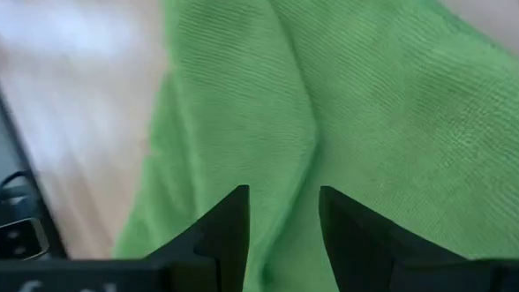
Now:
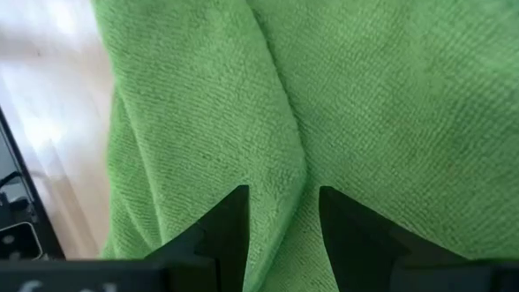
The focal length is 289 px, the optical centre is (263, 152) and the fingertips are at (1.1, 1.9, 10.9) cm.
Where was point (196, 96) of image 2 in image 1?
[235, 81]
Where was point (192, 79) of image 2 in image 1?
[234, 68]
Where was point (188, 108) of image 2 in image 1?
[228, 90]
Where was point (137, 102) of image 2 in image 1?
[188, 86]
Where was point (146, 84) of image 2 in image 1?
[198, 71]
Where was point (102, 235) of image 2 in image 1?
[117, 225]
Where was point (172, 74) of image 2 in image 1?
[219, 64]
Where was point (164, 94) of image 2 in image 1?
[211, 80]
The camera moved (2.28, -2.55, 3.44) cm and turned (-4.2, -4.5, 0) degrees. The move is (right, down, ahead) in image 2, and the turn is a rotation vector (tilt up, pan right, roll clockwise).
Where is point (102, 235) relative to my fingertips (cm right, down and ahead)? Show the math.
Match in image 1: (117, 225)
Lens distortion: small
With the camera's turn undone = (117, 225) rotated by (4.2, 4.5, 0) degrees = (146, 201)
Parallax in x = 146 - 102 = 44 px
Pixels from centre = 146 - 263 = -117 px
Depth = (focal length × move right - pixels from centre × move ahead) / parallax = (289 × 2.28 - (-117) × 3.44) / 44 = (658.92 - (-402.48)) / 44 = 1061.4 / 44 = 24.1 cm
Right of the camera ≈ -13.6 cm
Down from the camera ≈ 7.0 cm
Offset = (right, down, depth) - fingertips = (-13.6, 7.0, 24.1) - (1.1, 1.9, 10.9) = (-14.7, 5.1, 13.2) cm
Would closing now pinch that exact spot? no
